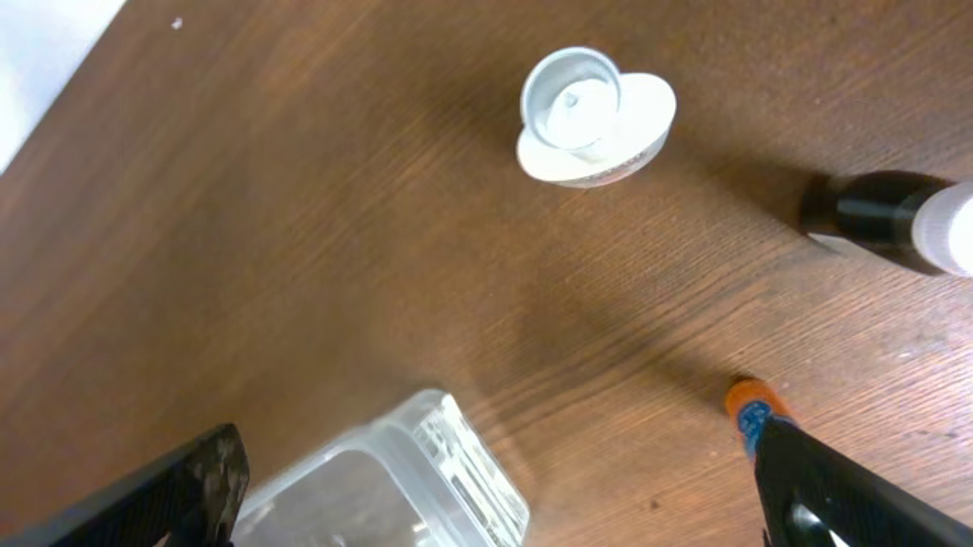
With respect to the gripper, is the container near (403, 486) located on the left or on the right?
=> Left
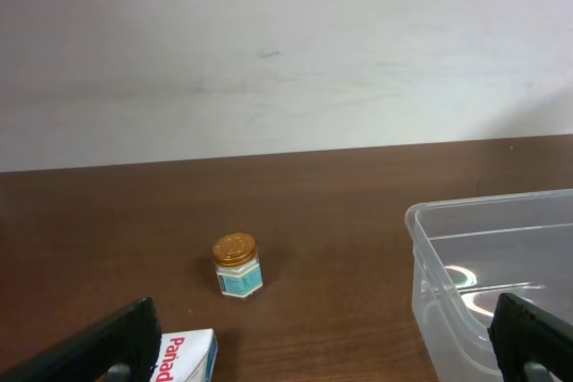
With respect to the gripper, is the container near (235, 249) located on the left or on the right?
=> Left
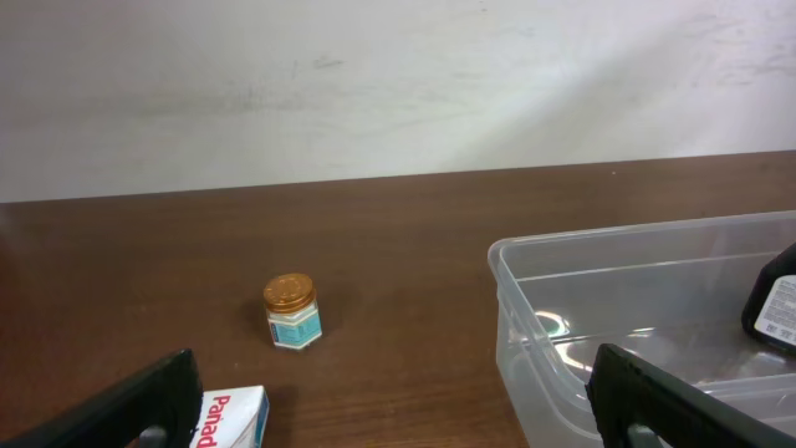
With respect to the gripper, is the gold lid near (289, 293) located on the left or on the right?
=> Left
